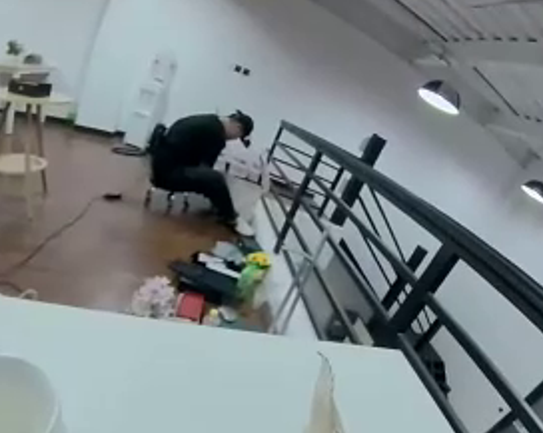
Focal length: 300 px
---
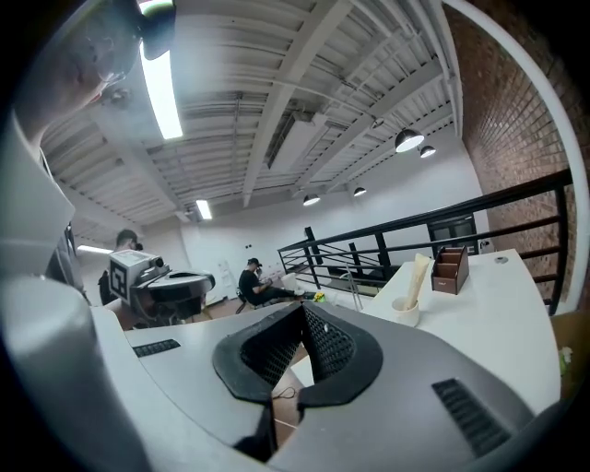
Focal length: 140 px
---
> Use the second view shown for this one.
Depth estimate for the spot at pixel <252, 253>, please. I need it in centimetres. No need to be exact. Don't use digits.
four hundred fifty-one centimetres
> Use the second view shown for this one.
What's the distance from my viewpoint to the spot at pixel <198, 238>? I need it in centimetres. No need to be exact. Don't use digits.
three hundred seventy-six centimetres
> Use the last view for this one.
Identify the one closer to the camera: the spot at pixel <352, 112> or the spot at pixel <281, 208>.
the spot at pixel <352, 112>
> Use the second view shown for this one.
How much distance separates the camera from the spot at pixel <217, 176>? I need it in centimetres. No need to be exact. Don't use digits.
two hundred eighty-two centimetres
